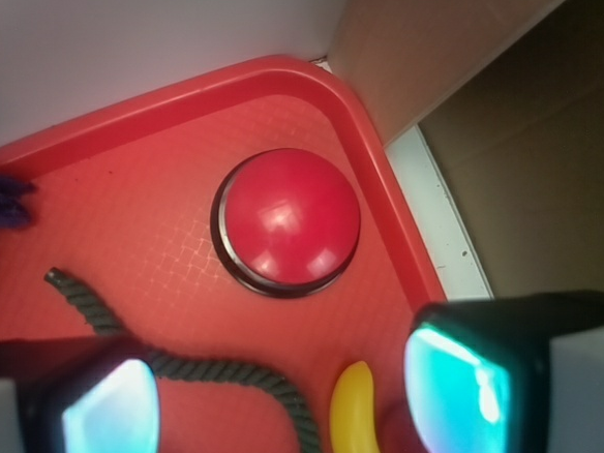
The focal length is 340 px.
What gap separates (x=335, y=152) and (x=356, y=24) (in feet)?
0.240

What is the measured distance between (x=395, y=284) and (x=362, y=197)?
5.9cm

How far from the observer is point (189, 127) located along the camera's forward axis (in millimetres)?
206

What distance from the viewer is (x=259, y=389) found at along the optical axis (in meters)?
0.191

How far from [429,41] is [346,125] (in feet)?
0.240

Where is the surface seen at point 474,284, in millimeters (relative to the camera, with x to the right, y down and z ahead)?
(115, 39, 229)

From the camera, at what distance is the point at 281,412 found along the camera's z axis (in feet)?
0.627

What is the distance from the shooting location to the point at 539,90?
15.5 cm

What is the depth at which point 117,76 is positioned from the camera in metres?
0.170

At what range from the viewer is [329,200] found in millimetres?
177

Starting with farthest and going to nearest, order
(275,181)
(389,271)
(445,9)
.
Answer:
(389,271) > (275,181) > (445,9)

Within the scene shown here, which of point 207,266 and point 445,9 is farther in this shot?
point 207,266

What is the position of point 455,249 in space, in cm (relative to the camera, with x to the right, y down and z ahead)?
(10.2, 1.5, 22.9)

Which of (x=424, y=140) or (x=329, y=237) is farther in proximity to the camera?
(x=424, y=140)

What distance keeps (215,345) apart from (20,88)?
0.540 ft

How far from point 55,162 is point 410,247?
0.212 m

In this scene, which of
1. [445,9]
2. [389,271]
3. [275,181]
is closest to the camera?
[445,9]

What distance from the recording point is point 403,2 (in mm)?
151

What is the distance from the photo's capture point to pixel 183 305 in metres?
0.190

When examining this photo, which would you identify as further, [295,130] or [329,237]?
[295,130]

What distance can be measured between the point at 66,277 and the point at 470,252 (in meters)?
0.248

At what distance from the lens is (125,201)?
193 millimetres

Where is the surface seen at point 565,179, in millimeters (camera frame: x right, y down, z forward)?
(126, -23, 159)
